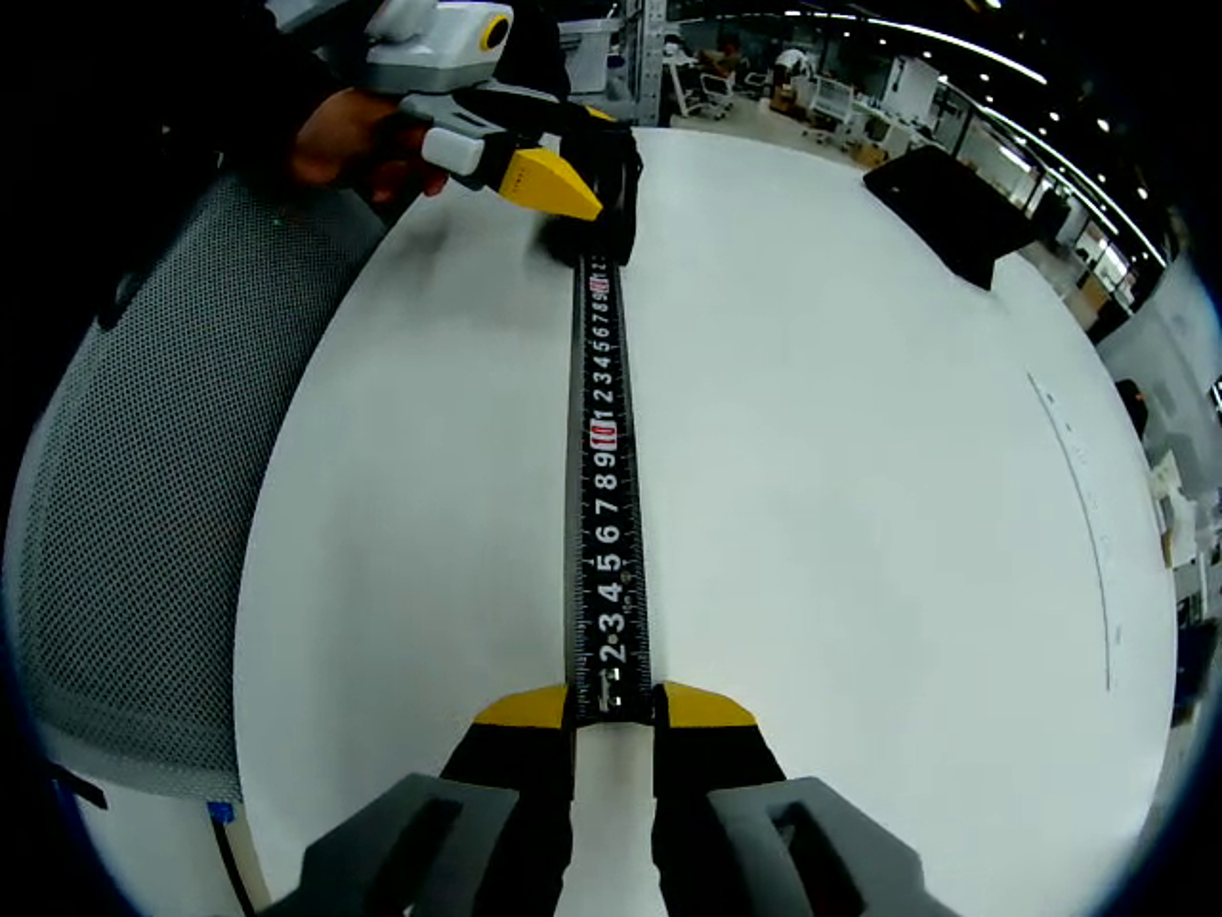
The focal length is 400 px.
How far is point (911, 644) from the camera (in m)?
0.125
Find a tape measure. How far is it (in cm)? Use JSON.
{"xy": [608, 621], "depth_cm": 11.4}
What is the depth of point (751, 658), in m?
0.127
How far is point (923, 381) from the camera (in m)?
0.184
